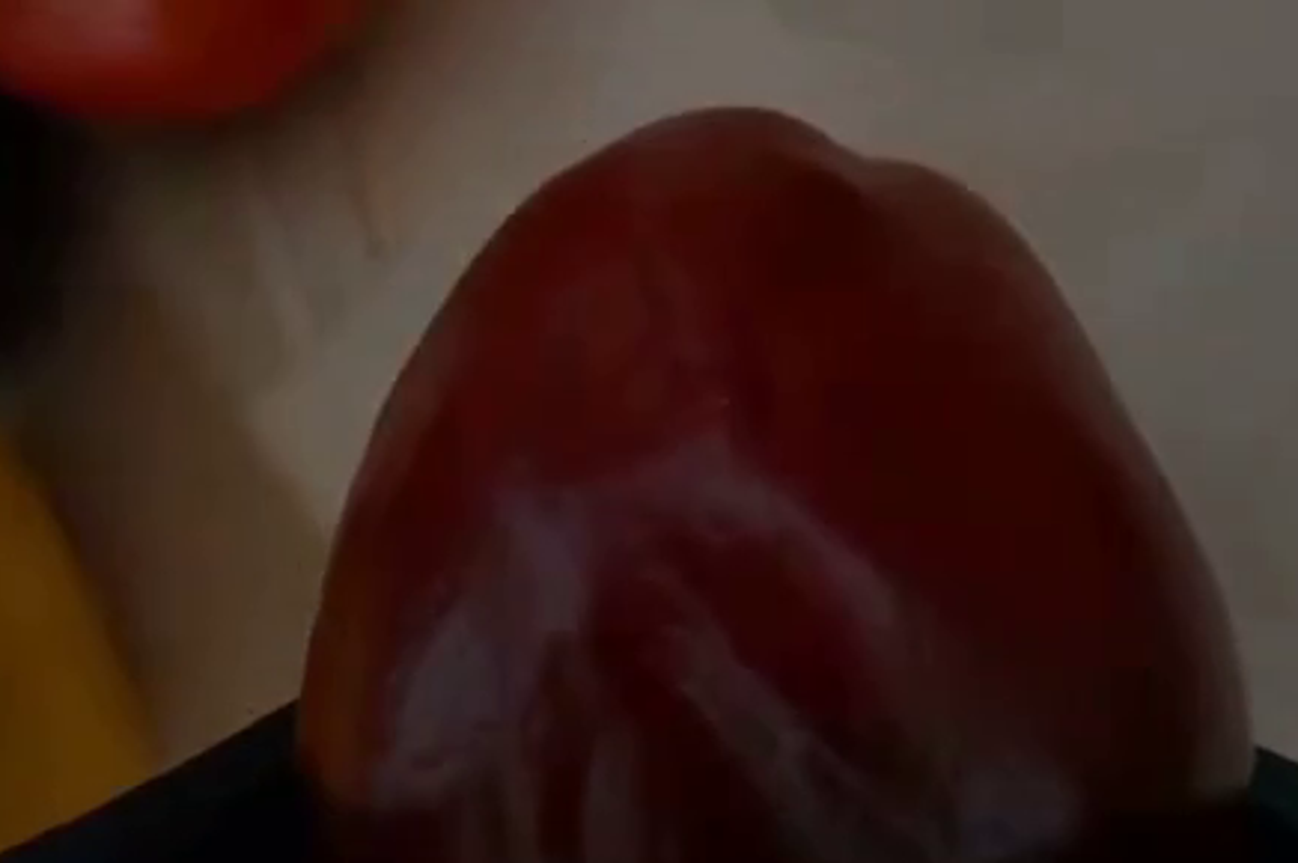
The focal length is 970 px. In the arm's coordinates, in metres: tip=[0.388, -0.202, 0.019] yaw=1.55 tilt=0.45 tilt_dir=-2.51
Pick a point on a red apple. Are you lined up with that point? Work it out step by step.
Red apple: at (775, 727)
Where the gripper would land: (730, 713)
Gap right in the picture ≈ 0.013 m
Gap up in the picture ≈ 0.008 m
Picture right, in the arm's axes = (cos(yaw), sin(yaw)) = (cos(1.55), sin(1.55)) = (0.021, 1.000)
Picture up, in the arm's axes = (-sin(yaw), cos(yaw)) = (-1.000, 0.021)
Move = gap right * picture right + gap up * picture up = 0.013 * (0.021, 1.000) + 0.008 * (-1.000, 0.021) = (-0.008, 0.013) m
Target = tip + move = (0.388, -0.202) + (-0.008, 0.013) = (0.380, -0.189) m
Length of the move = sqrt((-0.008)^2 + 0.013^2) = 0.015 m
Lined up (within 0.02 m)? 0.015 < 0.02, so yes
